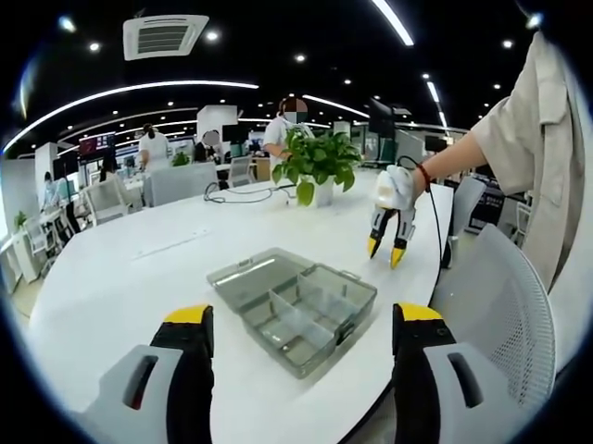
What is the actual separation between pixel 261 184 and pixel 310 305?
1.104 metres

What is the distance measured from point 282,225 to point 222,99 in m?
5.819

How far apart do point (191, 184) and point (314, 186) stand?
82.0 cm

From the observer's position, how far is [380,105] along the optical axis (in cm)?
186.3

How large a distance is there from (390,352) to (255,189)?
1.083 m

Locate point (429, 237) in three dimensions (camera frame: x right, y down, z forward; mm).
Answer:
(378, 48, 486)

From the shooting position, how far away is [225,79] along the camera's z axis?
3.425 m

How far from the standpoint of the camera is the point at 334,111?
5.447 m

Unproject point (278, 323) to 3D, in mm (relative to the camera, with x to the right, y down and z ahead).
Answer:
(-32, 145, 249)

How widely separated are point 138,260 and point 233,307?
0.365 m

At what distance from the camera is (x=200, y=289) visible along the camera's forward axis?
310mm

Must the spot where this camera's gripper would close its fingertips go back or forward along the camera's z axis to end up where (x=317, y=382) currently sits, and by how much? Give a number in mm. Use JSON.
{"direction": "forward", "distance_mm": 46}

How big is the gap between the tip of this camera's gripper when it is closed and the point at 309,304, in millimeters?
185

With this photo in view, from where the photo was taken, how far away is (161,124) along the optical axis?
4608mm

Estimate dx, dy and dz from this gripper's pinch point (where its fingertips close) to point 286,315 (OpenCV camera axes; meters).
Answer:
(-0.023, 0.068, 0.123)

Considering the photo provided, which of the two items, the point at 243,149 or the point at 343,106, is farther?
the point at 343,106

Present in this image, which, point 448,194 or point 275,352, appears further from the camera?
point 448,194

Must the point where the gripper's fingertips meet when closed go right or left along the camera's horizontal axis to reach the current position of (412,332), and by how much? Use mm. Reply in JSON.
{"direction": "right", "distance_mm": 50}

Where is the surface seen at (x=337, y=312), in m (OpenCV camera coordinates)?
(0.049, 0.124, 0.241)

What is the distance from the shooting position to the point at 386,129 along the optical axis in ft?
6.137

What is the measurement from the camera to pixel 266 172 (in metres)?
4.235

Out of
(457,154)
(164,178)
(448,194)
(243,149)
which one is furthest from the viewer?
(243,149)

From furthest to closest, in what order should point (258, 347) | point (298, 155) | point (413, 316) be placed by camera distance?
1. point (298, 155)
2. point (258, 347)
3. point (413, 316)

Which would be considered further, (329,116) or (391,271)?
(329,116)

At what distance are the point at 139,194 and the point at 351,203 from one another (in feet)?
8.482

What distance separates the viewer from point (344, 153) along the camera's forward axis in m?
0.689

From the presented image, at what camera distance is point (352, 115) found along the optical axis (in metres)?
5.554
